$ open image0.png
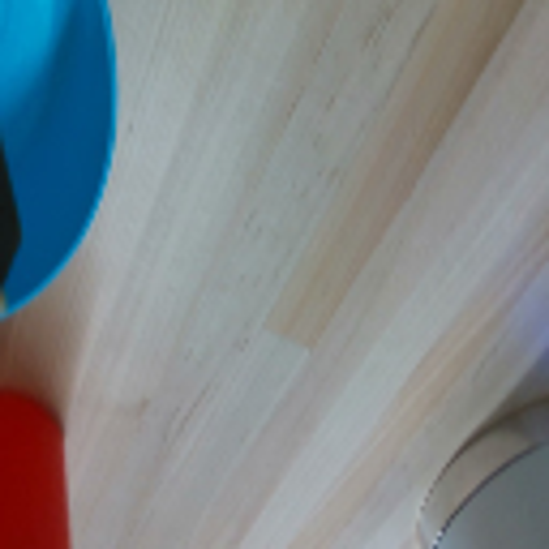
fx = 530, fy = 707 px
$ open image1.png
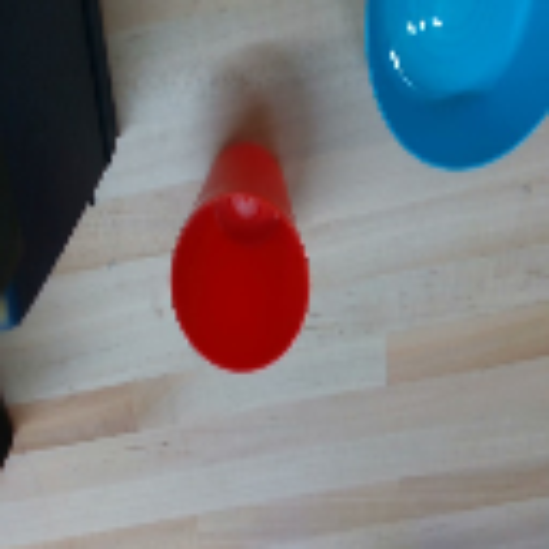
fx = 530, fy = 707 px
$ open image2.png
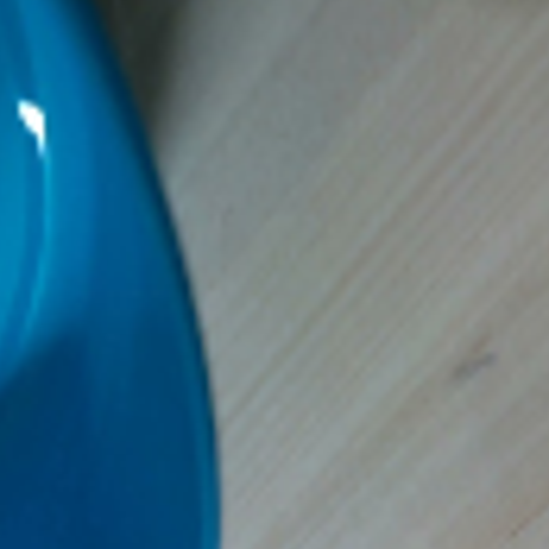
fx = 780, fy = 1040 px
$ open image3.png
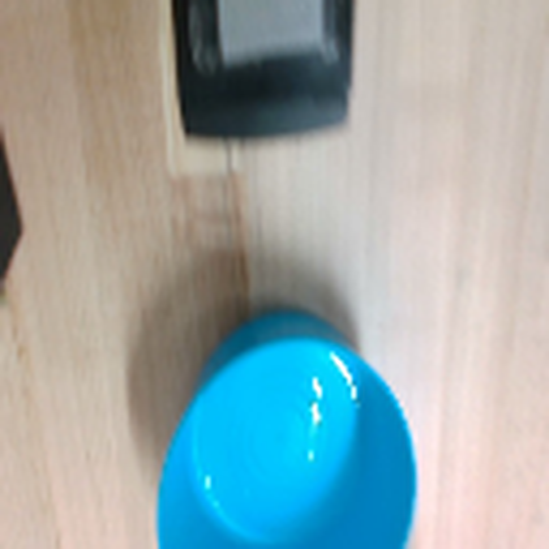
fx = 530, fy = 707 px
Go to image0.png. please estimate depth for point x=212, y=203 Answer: Approx. 8.2 inches
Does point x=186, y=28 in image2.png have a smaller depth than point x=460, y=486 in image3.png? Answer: Yes
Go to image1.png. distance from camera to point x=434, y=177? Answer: Approx. 13.7 inches
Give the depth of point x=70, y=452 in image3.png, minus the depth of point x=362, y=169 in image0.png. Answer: 1.8 inches
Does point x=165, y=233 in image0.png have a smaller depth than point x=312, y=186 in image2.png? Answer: No
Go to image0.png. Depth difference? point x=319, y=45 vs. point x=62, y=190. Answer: Approx. 1.0 inches
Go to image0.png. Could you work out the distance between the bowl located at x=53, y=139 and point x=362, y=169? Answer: Approx. 4.5 inches
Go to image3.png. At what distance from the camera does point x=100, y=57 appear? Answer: Approx. 8.5 inches
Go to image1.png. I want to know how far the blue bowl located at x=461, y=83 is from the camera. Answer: Approx. 12.9 inches
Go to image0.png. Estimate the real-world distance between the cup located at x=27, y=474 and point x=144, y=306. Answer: Approx. 2.7 inches
